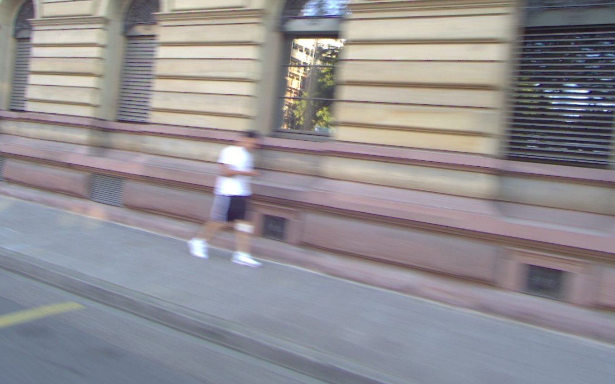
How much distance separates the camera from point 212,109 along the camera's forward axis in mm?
6985

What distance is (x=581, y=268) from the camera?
4.93 metres

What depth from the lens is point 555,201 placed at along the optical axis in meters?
5.37

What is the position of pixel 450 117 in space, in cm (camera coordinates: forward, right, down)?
(552, 173, -88)

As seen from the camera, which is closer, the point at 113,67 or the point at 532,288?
the point at 532,288

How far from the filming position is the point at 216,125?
23.1 feet

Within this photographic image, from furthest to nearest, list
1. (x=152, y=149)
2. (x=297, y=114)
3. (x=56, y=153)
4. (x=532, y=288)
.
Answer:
(x=297, y=114) > (x=56, y=153) > (x=152, y=149) > (x=532, y=288)

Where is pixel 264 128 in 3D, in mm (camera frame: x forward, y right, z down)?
(7078, -684, -973)

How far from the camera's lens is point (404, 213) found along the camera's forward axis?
18.2 feet

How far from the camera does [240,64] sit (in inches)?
268

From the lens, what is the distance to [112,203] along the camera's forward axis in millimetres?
7883

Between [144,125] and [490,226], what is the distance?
6242 millimetres

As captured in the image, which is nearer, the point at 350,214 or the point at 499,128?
the point at 499,128

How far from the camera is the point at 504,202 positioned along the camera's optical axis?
5.62m

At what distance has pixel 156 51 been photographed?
822 centimetres

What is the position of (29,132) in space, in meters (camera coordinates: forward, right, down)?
(8.85, -5.60, -1.15)

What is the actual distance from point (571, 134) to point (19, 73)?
1083 cm

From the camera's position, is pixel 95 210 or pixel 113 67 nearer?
pixel 95 210

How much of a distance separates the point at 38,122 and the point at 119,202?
8.98ft

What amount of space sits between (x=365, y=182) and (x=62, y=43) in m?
6.60

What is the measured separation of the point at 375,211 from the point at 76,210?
18.2 ft

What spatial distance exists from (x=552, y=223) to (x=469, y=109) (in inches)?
62.1

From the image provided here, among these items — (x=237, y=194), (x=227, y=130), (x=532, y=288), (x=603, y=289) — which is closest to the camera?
(x=603, y=289)
